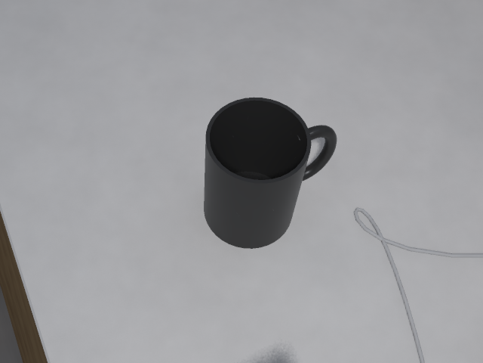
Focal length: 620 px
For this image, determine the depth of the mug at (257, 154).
0.542 m
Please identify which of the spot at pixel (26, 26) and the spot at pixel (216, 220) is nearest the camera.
The spot at pixel (216, 220)
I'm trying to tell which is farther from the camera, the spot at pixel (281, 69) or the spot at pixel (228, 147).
The spot at pixel (281, 69)
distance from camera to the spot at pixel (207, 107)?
0.607 m
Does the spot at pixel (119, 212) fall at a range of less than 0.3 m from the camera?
Nope
